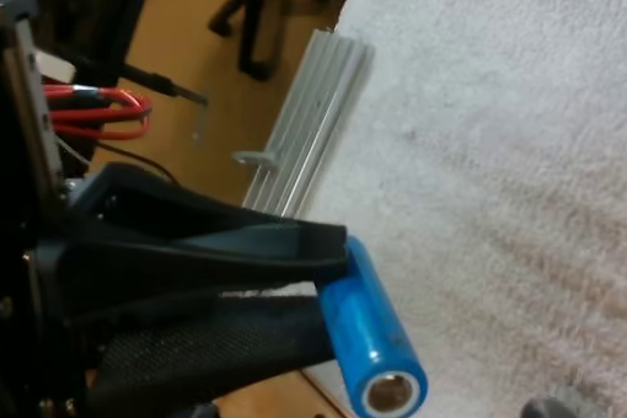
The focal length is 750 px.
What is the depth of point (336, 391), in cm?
55.2
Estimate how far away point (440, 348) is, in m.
0.479
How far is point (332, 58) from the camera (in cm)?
64.2
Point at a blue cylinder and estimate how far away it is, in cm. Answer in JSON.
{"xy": [385, 378], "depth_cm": 17.0}
